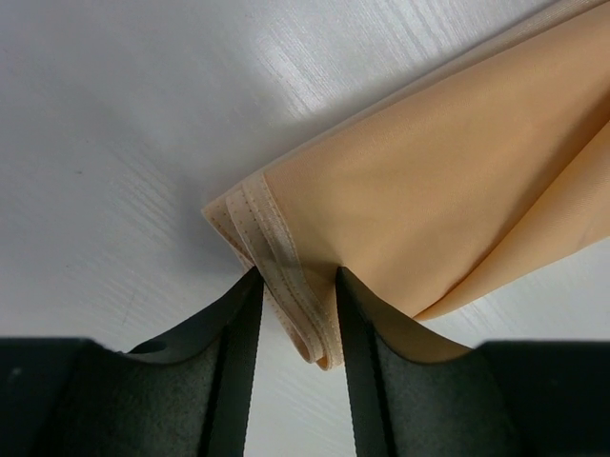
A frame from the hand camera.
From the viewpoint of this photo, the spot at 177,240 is 0.139 metres away.
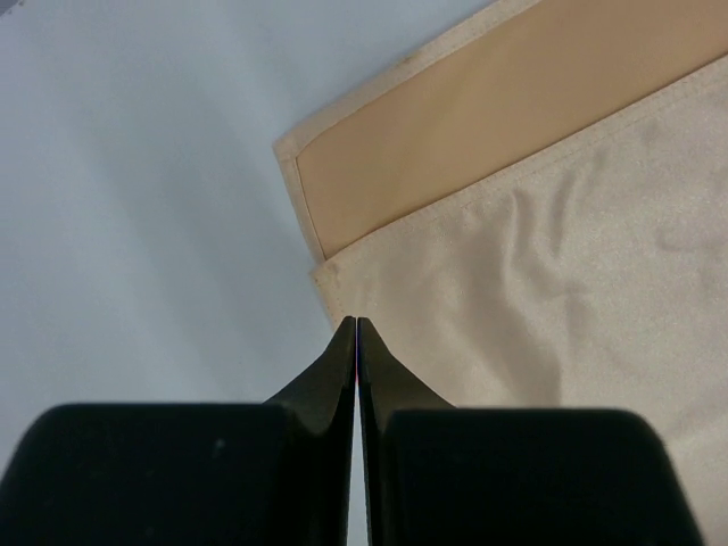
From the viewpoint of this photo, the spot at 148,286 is 0.219 metres away.
